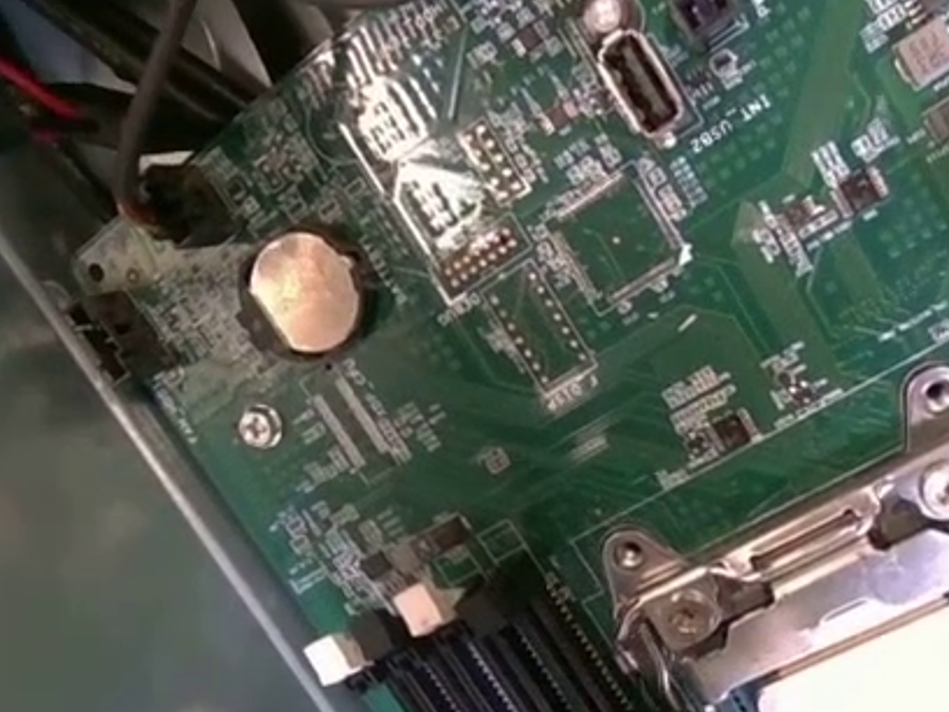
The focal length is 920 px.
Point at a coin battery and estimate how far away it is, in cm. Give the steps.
Location: (305, 289)
Endpoints: (275, 237), (343, 343)
Size in pixels = sqrt((343 - 275)**2 + (343 - 237)**2) = 126 px
True size ~ 2.0 cm
Depth = focal length * true size / size in pixels = 920 * 2.0 / 126 = 14.6 cm
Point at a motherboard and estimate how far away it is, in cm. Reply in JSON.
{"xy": [536, 357], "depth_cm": 15.2}
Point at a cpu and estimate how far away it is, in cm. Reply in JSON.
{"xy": [929, 710], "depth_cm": 14.7}
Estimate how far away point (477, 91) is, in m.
0.141
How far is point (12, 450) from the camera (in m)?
0.141
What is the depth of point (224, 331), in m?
0.163
